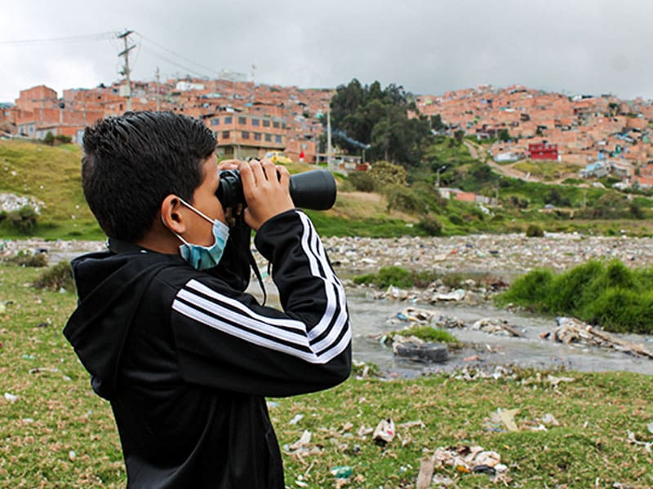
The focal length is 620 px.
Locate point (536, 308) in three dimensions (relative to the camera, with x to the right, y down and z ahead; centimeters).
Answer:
(328, 100, 971)

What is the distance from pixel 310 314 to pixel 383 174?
140ft

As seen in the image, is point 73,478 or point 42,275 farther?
point 42,275

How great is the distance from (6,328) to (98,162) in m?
5.73

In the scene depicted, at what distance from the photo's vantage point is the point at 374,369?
567cm

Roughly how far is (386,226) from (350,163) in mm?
24035

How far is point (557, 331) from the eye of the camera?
7.67 meters

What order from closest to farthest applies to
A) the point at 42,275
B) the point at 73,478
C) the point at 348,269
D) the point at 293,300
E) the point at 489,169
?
1. the point at 293,300
2. the point at 73,478
3. the point at 42,275
4. the point at 348,269
5. the point at 489,169

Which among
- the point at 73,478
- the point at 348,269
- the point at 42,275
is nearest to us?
the point at 73,478

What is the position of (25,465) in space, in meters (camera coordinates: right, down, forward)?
(-1.39, 1.02, 2.88)

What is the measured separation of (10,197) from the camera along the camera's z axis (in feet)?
92.5

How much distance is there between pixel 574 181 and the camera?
6925 cm

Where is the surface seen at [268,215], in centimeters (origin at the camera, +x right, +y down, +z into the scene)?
(-11, -6, 121)

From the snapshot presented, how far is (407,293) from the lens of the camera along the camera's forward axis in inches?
443

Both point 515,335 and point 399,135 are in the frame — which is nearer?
point 515,335

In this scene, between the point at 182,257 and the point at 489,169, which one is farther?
the point at 489,169

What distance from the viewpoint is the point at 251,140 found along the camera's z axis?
149 ft

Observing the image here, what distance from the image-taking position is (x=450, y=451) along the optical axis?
313 cm

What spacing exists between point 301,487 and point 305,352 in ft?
6.43

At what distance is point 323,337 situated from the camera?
112 cm

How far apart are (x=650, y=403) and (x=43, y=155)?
34772 millimetres

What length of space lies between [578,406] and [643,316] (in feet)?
15.8

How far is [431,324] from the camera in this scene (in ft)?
28.0
